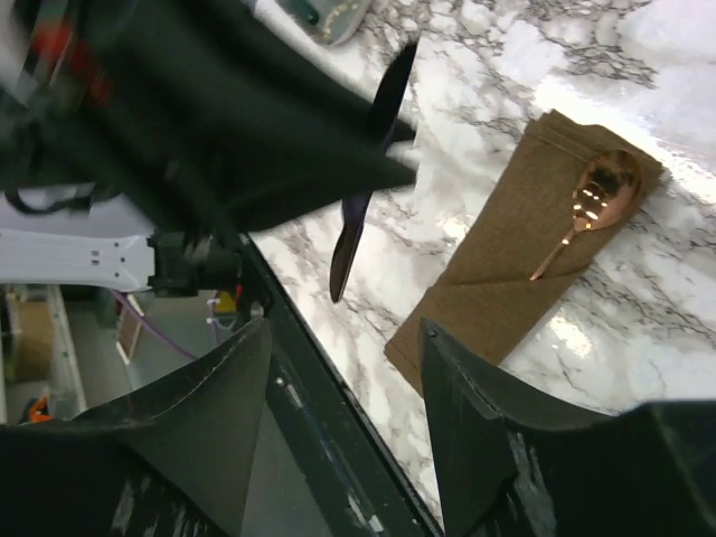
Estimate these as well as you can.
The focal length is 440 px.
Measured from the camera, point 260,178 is 166 millimeters away.
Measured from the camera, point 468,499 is 83 millimeters away.
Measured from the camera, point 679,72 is 275 millimeters away.
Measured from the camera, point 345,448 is 490 millimeters away.
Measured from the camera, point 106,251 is 489 millimeters away.
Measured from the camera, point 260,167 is 164 millimeters away.
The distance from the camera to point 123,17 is 100 millimeters.
